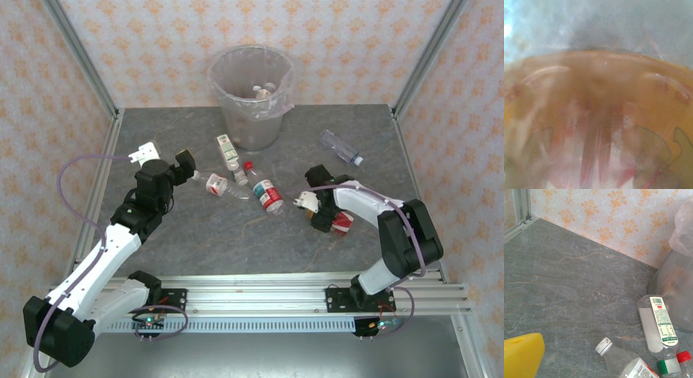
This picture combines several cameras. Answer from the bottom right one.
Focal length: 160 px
Is the green-white bottle at pixel x=660, y=324 left or right of the robot hand?
A: left
B: right
Answer: B: right
What forward distance along the tool axis separates the fingertips from the green-white bottle at pixel x=660, y=324?
A: 113 mm
B: 201 mm
Answer: B: 201 mm
